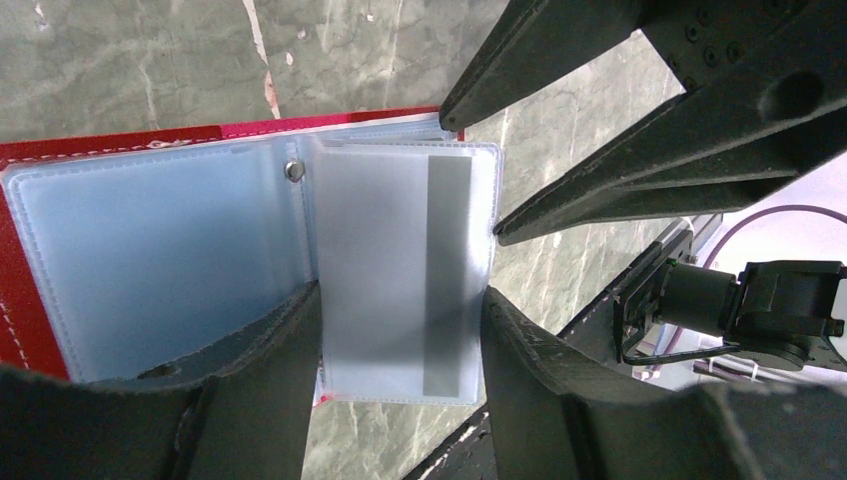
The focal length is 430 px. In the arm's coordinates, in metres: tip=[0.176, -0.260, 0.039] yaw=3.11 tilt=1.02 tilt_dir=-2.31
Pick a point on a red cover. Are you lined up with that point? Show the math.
Red cover: pixel (27, 340)
Going straight down, the gripper lands at: (404, 293)
Gap right in the image ~ -0.096 m
Gap up in the image ~ 0.003 m
Image right, in the arm's axes = (cos(yaw), sin(yaw)) = (cos(3.11), sin(3.11)) = (-1.000, 0.032)
Image up, in the arm's axes = (-sin(yaw), cos(yaw)) = (-0.032, -1.000)
Move = gap right * image right + gap up * image up = -0.096 * (-1.000, 0.032) + 0.003 * (-0.032, -1.000) = (0.096, -0.006) m
Target = tip + move = (0.176, -0.260) + (0.096, -0.006) = (0.272, -0.266) m
Distance to move = sqrt(0.096**2 + (-0.006)**2) = 0.096 m
Lined up (within 0.02 m)? 0.096 >= 0.02, so no
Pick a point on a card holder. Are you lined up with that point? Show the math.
Card holder: pixel (175, 235)
Going straight down, the gripper lands at: (404, 293)
Gap right in the image ~ -0.064 m
Gap up in the image ~ 0.024 m
Image right, in the arm's axes = (cos(yaw), sin(yaw)) = (cos(3.11), sin(3.11)) = (-1.000, 0.032)
Image up, in the arm's axes = (-sin(yaw), cos(yaw)) = (-0.032, -1.000)
Move = gap right * image right + gap up * image up = -0.064 * (-1.000, 0.032) + 0.024 * (-0.032, -1.000) = (0.063, -0.026) m
Target = tip + move = (0.176, -0.260) + (0.063, -0.026) = (0.239, -0.286) m
Distance to move = sqrt(0.063**2 + (-0.026)**2) = 0.068 m
Lined up (within 0.02 m)? 0.068 >= 0.02, so no
